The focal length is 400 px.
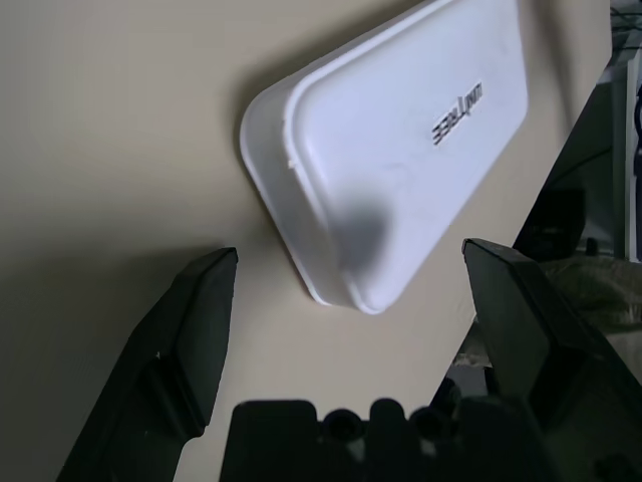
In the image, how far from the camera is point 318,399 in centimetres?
16.3

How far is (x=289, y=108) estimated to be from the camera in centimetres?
11.0

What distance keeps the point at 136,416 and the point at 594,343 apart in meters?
0.087

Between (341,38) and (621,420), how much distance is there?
5.68 inches

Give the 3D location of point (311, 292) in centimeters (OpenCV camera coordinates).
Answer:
(-0.5, 1.8, 15.1)

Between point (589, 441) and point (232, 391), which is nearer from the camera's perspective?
point (589, 441)

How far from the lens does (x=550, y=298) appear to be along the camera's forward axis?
0.086m

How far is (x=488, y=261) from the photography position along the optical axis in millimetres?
106

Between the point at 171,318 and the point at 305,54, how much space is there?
0.102 m

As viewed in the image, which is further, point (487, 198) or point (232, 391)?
point (487, 198)

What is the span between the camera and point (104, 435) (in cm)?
6.3

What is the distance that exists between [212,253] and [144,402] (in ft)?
0.162

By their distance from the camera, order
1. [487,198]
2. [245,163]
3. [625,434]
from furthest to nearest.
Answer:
[487,198]
[245,163]
[625,434]

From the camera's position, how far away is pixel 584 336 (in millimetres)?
77

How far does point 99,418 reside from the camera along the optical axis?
6.6cm

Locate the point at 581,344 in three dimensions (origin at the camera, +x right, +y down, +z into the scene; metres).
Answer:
(0.049, 0.019, 0.075)

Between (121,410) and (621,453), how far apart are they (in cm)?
8.6

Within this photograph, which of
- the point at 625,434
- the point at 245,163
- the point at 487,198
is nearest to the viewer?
the point at 625,434

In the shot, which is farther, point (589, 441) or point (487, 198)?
point (487, 198)

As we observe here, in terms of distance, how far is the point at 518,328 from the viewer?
9.0 centimetres

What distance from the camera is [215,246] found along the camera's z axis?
0.394 ft

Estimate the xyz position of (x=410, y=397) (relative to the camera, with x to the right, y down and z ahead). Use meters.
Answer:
(0.049, 0.086, 0.222)

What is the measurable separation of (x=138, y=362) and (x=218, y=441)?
0.225 ft
